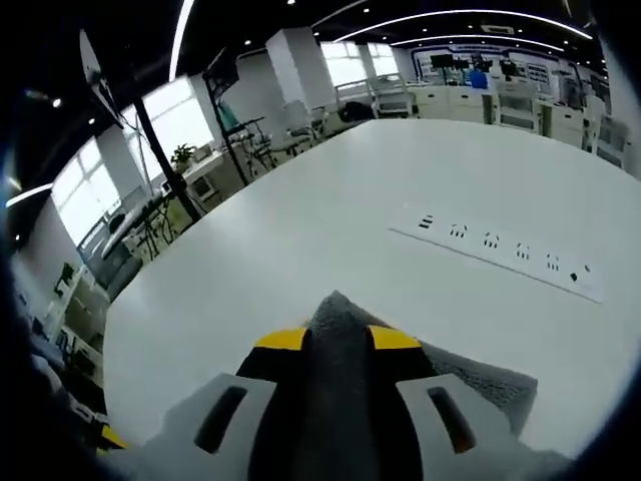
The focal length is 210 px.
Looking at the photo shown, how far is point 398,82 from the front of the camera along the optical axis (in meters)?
1.952

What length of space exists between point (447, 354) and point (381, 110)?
2.659 metres

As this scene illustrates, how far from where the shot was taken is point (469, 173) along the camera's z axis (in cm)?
29.7

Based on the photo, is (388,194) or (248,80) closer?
(388,194)

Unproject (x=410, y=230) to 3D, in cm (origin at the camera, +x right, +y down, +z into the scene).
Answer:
(9.3, -0.4, 23.9)

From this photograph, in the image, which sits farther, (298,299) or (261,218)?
(261,218)

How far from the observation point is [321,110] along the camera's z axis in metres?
3.101

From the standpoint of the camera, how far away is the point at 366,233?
25.9cm

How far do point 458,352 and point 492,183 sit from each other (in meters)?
0.270

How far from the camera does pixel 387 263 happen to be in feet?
0.701

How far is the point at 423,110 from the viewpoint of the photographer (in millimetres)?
2001

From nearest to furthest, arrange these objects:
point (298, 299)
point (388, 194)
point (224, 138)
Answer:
point (298, 299) < point (388, 194) < point (224, 138)

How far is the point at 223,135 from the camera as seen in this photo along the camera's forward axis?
1.396 m

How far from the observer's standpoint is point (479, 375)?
0.324ft

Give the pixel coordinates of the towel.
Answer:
(342, 371)

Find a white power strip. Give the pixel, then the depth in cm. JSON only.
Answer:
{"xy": [502, 251], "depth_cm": 17.1}

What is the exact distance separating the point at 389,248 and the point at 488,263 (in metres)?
0.112

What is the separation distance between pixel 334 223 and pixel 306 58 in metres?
4.532

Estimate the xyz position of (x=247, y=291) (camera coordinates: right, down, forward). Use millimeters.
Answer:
(-101, 69, 238)

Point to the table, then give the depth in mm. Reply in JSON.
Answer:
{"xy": [300, 229], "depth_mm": 305}
